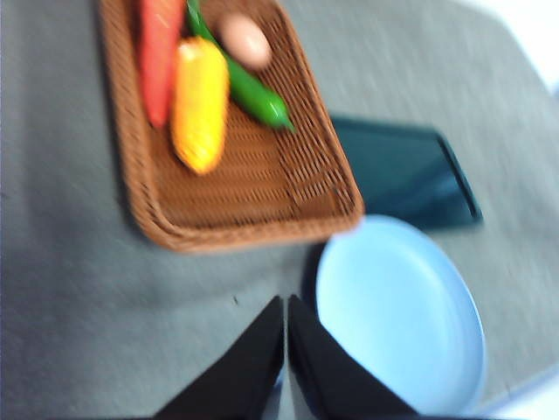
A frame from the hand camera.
**if the fingers only open to 4 inches, is the corn near [201, 101] narrow enough for them? Write 1 for yes and 0 for no.**
1

**For the red carrot near [162, 15], the stationary target, which direction must the green pepper near [255, 98] be moved horizontally in the image?**
left

**Tell me whether the red carrot near [162, 15] needs to go down or up in the image to reach the corn near [201, 101].**
down

**Is the measured width of the beige egg near [243, 39] above 4 inches? Write 1 for yes and 0 for no.**
0

**Toward the red carrot near [162, 15], does the green pepper near [255, 98] need to move up or down in the image?**
up

